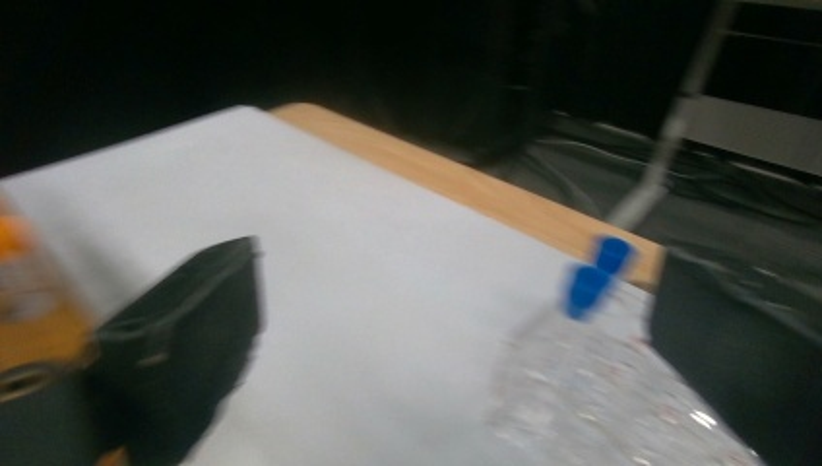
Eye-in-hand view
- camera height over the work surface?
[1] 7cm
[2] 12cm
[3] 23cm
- [3]
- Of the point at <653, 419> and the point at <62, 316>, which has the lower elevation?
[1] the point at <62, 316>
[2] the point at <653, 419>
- [2]
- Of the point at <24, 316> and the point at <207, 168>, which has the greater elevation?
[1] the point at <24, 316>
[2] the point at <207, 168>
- [1]
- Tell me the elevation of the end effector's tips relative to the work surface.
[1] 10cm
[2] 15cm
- [2]
